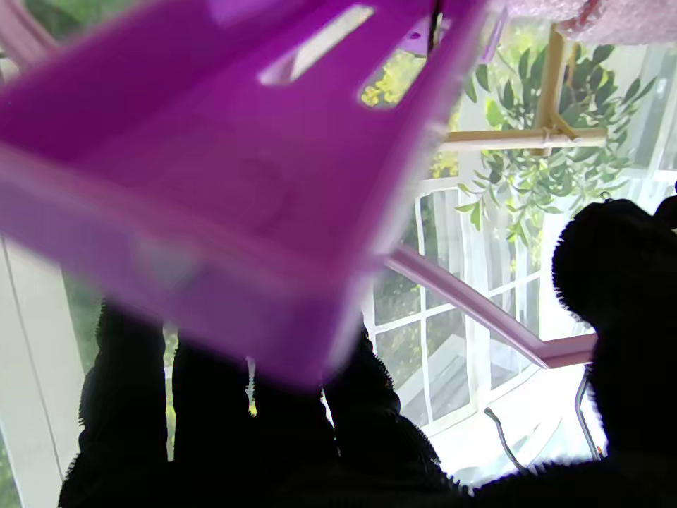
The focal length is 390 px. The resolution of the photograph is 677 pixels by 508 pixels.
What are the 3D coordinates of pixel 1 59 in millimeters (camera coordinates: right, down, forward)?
(-298, -172, 318)

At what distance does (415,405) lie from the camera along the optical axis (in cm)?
61.0

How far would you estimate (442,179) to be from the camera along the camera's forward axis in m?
0.59

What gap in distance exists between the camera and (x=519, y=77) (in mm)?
592

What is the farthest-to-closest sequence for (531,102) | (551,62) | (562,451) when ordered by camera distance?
(562,451) > (531,102) > (551,62)

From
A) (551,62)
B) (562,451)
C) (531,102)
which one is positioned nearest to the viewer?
(551,62)

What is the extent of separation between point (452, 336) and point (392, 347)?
0.11 meters

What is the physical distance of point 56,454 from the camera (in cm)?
40.8

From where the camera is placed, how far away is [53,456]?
407mm

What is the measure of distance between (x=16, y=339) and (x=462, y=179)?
60.6 cm

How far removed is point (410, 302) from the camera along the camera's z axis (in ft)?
1.89

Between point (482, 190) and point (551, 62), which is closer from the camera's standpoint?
point (551, 62)

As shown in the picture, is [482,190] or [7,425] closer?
[7,425]

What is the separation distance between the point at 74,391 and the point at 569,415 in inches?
34.09

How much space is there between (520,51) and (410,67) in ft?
0.62

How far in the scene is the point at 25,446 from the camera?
39.3 centimetres

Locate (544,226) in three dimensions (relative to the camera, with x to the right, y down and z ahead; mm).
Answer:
(347, -47, 676)

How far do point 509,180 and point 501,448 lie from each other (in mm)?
482

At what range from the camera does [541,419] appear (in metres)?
0.76

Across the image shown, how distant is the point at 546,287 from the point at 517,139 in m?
0.48

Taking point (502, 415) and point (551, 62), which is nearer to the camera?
point (551, 62)

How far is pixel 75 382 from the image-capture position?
15.79 inches

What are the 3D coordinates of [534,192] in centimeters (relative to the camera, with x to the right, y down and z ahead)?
(31.8, -10.1, 65.2)
